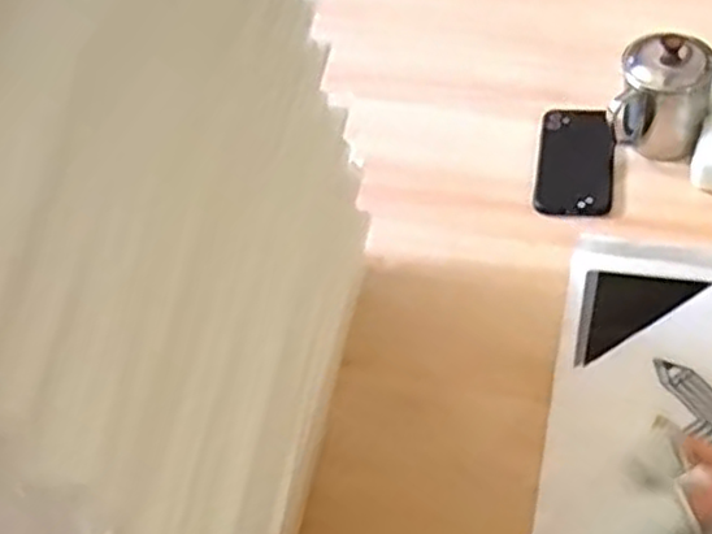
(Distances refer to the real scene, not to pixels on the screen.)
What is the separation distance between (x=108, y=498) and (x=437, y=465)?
14.02 inches

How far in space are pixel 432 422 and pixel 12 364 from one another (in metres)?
0.432

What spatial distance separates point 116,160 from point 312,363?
0.860 ft

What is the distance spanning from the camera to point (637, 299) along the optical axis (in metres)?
0.709

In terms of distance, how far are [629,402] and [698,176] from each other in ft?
0.836

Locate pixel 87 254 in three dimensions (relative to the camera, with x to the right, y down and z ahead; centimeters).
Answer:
(-8.4, -0.3, 31.3)

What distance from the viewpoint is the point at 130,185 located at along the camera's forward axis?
347 millimetres

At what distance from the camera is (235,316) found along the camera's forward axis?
1.513 feet

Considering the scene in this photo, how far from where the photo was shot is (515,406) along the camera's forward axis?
666 mm

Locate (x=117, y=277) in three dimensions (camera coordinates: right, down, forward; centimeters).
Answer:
(-8.1, 0.5, 33.5)

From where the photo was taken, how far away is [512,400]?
0.669 m

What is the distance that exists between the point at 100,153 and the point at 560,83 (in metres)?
0.674

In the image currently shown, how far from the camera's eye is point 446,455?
648 mm

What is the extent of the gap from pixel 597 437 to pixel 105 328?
1.396 feet

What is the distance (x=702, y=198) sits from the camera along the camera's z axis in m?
0.770

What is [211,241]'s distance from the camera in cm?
42.0

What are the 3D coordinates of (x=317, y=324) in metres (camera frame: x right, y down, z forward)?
(-0.021, 0.039, 0.571)

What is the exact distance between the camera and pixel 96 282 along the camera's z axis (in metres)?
0.320
